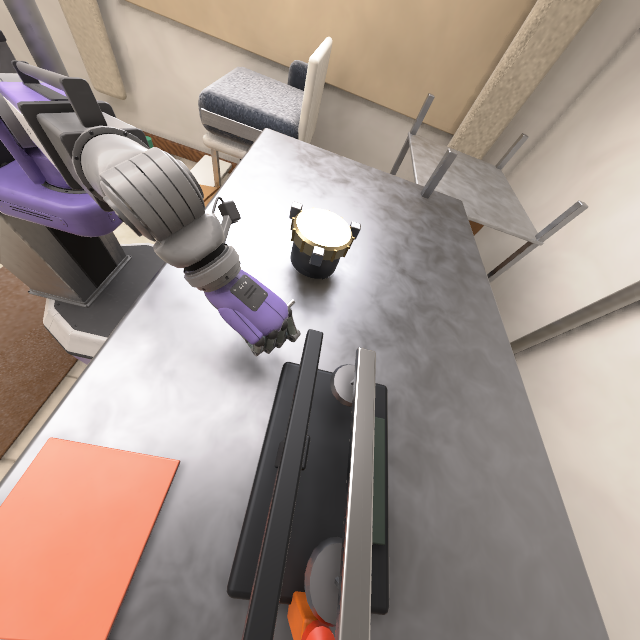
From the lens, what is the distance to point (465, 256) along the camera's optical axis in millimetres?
735

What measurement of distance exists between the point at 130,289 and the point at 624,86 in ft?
8.014

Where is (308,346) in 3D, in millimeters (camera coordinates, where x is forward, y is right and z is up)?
(276, -13, -31)

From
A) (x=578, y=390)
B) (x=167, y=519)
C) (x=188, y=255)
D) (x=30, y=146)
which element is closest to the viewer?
(x=188, y=255)

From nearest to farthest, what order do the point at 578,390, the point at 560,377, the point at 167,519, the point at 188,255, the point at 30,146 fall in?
1. the point at 188,255
2. the point at 167,519
3. the point at 30,146
4. the point at 578,390
5. the point at 560,377

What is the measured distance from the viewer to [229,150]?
122.4cm

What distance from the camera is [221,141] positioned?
120.8 centimetres

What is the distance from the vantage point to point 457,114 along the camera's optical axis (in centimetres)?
145.8

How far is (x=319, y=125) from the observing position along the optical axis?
163.8 cm

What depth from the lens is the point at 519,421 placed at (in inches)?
18.57

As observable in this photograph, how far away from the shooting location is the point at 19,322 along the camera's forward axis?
3.373 feet

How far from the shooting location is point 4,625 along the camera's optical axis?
0.694 ft

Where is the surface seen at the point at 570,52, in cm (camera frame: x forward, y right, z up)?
(122.9, 128.9, 137.7)

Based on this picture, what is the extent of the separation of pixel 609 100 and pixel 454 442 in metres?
1.933

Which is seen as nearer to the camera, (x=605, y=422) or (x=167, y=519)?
(x=167, y=519)

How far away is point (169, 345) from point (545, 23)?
79.10 inches

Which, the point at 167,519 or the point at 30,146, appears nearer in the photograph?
the point at 167,519

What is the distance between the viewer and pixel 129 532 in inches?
10.19

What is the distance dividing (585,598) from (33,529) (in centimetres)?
70.6

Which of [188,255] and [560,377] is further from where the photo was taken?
[560,377]

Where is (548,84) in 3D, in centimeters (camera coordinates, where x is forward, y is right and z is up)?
(133.0, 127.3, 131.2)

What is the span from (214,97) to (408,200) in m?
0.992

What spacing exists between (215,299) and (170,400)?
0.175 metres
